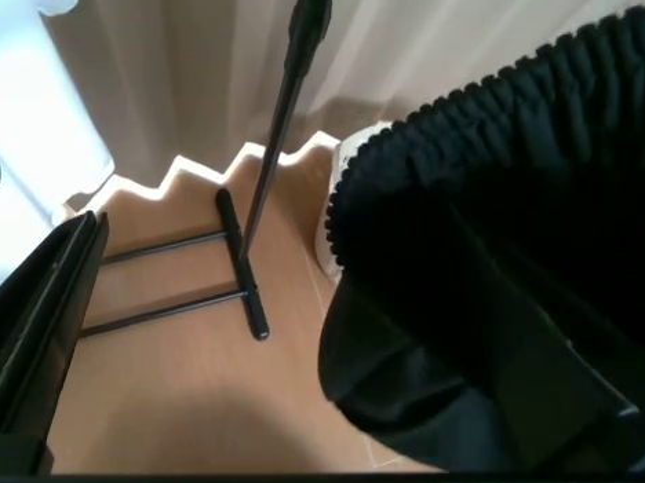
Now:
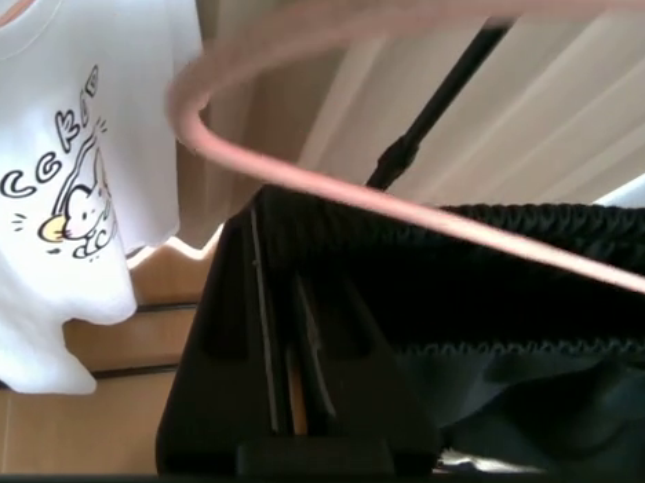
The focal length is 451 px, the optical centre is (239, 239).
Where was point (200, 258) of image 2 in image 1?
[159, 198]
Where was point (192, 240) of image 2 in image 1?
[142, 178]
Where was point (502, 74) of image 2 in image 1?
out of view
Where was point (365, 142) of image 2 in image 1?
hidden
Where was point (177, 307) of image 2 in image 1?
[140, 254]
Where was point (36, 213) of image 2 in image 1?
out of view
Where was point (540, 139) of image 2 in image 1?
out of view
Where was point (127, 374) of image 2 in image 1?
[97, 332]
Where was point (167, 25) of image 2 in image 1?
out of view
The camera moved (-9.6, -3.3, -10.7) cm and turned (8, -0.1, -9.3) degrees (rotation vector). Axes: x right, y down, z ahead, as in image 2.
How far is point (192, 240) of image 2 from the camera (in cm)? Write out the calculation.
Same point in image 1: (142, 178)
Lens distortion: small
With the camera's turn undone = (142, 178) rotated by (-8, 0.1, 9.3) degrees = (150, 226)
Disparity in x = 150 - 192 = -42 px
Pixels from centre = 150 - 239 = -89 px
Depth = (focal length * move right - pixels from centre * move ahead) / disparity = (451 * (-9.6) - (-89) * (-10.7)) / (-42) = (-4329.6 - 952.3) / (-42) = -5281.9 / (-42) = 125.8 cm
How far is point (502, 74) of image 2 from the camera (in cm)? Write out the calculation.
Same point in image 1: out of view, so can't triangulate
Estimated depth ~ 81.0 cm
